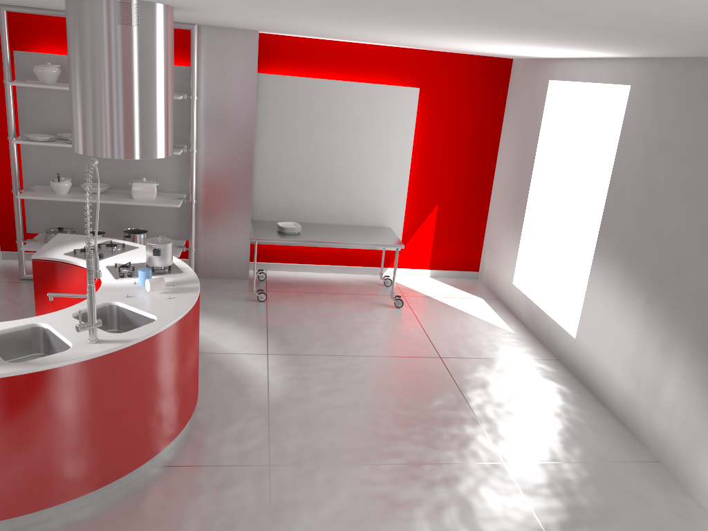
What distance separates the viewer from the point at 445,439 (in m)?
4.16

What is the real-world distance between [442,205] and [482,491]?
415 centimetres

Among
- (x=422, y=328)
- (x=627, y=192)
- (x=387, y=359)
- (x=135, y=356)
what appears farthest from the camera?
(x=422, y=328)

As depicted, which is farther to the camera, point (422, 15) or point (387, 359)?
point (387, 359)

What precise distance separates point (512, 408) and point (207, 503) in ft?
7.85

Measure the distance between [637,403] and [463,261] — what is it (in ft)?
11.0

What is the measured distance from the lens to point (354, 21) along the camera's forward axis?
3687mm

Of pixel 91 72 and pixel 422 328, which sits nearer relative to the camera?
pixel 91 72

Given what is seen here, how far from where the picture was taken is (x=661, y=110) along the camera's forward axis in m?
4.27

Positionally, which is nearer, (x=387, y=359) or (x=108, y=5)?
(x=108, y=5)

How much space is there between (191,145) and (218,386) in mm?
2603

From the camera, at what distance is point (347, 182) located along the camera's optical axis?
22.0ft

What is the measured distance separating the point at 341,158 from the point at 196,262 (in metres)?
1.94

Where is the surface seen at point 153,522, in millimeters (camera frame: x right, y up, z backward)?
(-1039, -1333, -3181)

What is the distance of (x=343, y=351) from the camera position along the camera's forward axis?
531 centimetres

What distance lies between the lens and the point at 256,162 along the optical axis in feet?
21.3

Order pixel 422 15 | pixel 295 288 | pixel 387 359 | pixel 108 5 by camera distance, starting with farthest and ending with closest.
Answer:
pixel 295 288 > pixel 387 359 > pixel 108 5 > pixel 422 15

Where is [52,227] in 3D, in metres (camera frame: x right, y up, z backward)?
(-3.16, 0.40, -6.41)

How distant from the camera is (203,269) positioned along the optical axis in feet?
22.0

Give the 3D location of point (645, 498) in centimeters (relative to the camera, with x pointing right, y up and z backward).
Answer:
(178, -142, -374)

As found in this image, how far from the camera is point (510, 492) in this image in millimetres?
3680

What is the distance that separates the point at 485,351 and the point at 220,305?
101 inches

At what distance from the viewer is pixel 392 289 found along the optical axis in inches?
252
